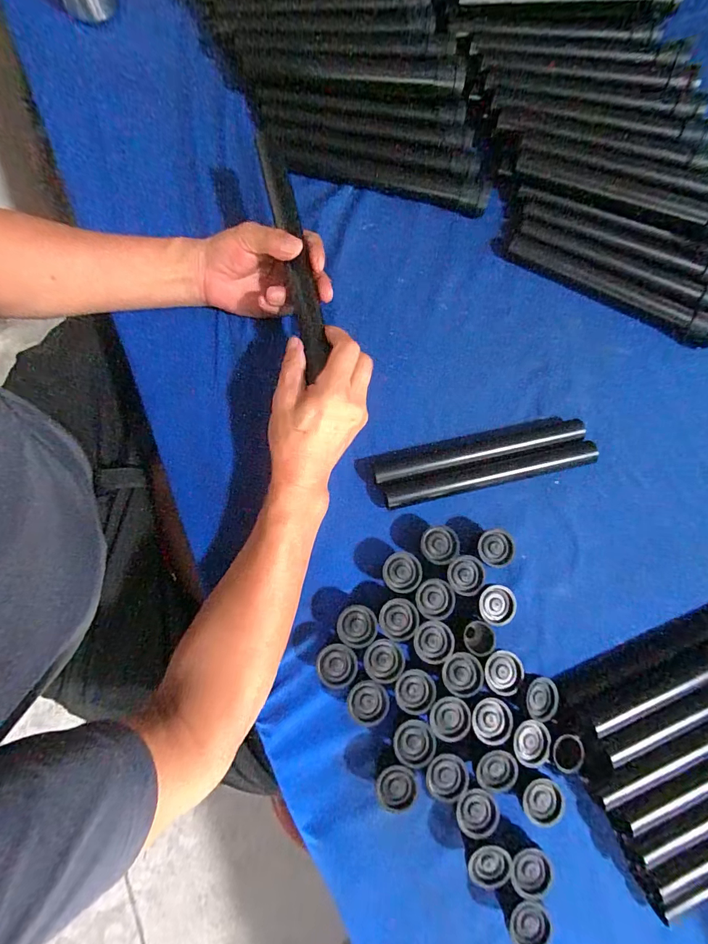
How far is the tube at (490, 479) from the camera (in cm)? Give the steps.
Endpoints: (384, 497), (598, 449)
Physical span ≈ 22.1 cm
Span in the image = sqrt((598 - 384)^2 + (497 - 449)^2) = 219 px
Focal length ≈ 400 px
Distance from the camera = focal length * physical span / span in the image = 400 * 22.1 / 219 = 40.4 cm
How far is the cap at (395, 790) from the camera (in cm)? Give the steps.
Endpoints: (395, 764), (395, 811)
Physical span ≈ 4.0 cm
Span in the image = 811 - 764 = 47 px
Distance from the camera = focal length * physical span / span in the image = 400 * 4.0 / 47 = 34.0 cm
